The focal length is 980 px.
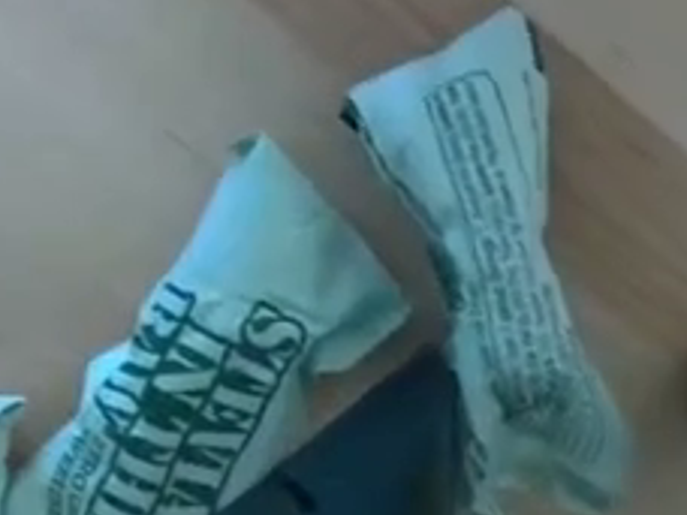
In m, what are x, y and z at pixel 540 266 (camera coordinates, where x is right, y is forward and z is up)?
(0.020, 0.097, -0.001)

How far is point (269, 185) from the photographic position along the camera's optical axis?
0.350 ft

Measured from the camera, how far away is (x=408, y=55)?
107 mm

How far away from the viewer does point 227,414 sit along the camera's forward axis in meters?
0.105

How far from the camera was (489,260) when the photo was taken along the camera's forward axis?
0.314 feet

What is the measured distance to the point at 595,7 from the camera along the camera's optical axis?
4.05 inches

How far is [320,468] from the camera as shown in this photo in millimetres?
78

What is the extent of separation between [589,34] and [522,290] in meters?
0.030

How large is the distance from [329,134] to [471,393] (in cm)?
3.2

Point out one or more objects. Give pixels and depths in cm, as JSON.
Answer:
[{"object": "crumpled sachet", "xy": [489, 269], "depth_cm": 9.6}]

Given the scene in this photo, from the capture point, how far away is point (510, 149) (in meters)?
0.095

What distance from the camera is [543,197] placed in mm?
99

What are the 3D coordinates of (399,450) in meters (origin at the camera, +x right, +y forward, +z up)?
(0.005, 0.080, -0.016)

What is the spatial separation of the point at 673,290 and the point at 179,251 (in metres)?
0.055

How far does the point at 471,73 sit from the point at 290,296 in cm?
3.0

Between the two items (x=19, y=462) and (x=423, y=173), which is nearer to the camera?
(x=423, y=173)

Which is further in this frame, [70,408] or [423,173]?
[70,408]
